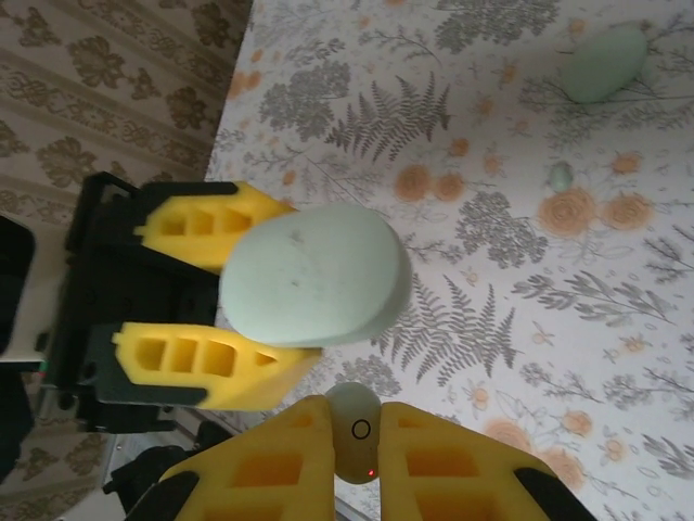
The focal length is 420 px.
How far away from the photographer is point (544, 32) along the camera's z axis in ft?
1.234

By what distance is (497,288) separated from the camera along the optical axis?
0.362m

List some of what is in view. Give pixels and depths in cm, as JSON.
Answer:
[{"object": "case", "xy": [315, 278], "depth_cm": 12.0}, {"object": "pale earbud", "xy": [355, 443], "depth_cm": 8.7}]

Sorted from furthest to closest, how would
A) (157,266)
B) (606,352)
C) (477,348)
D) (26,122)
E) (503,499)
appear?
(26,122), (477,348), (606,352), (157,266), (503,499)

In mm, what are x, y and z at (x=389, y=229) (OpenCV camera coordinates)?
(11, -9, 121)

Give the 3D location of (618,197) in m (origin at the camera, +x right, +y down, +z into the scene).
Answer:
(0.205, -0.048, 0.321)

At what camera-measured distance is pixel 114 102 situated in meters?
0.594

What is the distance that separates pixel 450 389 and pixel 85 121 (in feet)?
1.895

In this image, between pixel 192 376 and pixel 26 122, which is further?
pixel 26 122

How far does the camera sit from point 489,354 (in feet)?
1.169

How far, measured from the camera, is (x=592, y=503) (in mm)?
297

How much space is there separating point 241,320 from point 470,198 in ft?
1.015

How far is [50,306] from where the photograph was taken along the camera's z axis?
0.512 ft

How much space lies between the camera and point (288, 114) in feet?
1.826

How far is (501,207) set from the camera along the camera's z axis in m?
0.372

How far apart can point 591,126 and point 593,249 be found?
10.2cm

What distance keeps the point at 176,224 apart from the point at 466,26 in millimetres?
392

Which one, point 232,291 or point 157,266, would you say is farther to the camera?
point 157,266
